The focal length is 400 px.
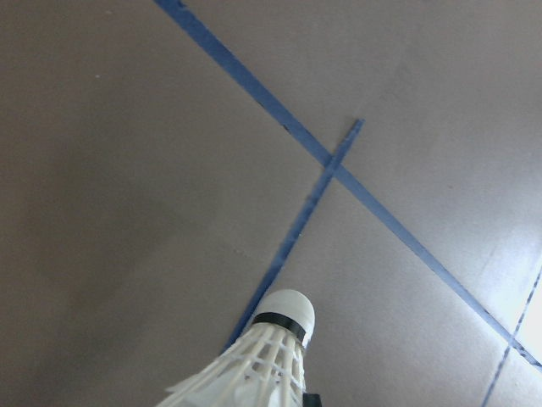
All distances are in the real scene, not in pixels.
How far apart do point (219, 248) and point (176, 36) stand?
0.118 m

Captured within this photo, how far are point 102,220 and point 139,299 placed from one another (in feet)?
0.160

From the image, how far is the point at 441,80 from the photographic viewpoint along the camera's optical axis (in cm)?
33.4

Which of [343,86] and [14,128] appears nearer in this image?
[14,128]

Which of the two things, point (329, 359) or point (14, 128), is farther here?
point (329, 359)

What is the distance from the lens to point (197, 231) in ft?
0.749

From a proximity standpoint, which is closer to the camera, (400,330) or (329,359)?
(329,359)

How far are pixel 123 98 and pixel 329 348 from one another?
231mm

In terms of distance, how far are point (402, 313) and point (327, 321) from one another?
0.306 feet

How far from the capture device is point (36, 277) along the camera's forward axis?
0.608 feet

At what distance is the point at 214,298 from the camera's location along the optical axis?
0.243m

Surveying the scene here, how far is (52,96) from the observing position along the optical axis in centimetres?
17.6

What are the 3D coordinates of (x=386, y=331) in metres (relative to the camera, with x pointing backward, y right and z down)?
(-0.349, 0.101, 0.106)

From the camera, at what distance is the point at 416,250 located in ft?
1.161

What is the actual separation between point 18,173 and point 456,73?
0.337 metres

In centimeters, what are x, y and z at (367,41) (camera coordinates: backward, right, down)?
(-27.8, 6.7, -11.8)

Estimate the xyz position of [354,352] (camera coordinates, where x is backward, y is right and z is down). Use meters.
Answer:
(-0.328, 0.069, 0.117)

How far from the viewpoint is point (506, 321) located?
483 millimetres

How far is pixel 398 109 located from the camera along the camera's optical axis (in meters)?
0.309

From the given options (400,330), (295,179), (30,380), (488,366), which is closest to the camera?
(30,380)

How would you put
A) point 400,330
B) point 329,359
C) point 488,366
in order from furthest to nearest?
point 488,366, point 400,330, point 329,359

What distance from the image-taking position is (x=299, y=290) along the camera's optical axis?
281 mm

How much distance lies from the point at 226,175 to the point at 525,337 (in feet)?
1.644
